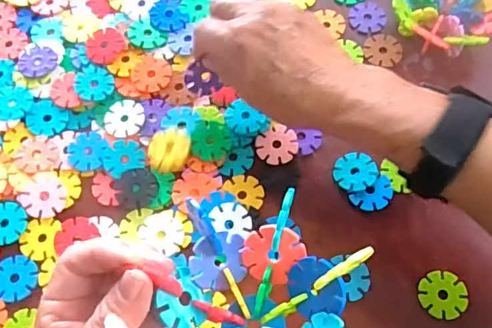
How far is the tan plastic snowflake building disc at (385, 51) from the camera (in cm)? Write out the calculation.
Edges: (363, 50), (403, 50)
Actual size ≈ 3.3 cm
Size in the image = 403 − 363 = 40 px
Focal length ≈ 500 px
Distance = focal length × actual size ÷ size in the image = 500 × 3.3 ÷ 40 = 41.2 cm
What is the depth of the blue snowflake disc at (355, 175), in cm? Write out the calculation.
Edges: (332, 172), (379, 172)
Actual size ≈ 3.5 cm
Size in the image = 379 − 332 = 47 px
Distance = focal length × actual size ÷ size in the image = 500 × 3.5 ÷ 47 = 37.2 cm
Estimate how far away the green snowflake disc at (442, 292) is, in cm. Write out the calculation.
Edges: (417, 295), (468, 295)
Actual size ≈ 3.5 cm
Size in the image = 468 − 417 = 51 px
Distance = focal length × actual size ÷ size in the image = 500 × 3.5 ÷ 51 = 34.3 cm
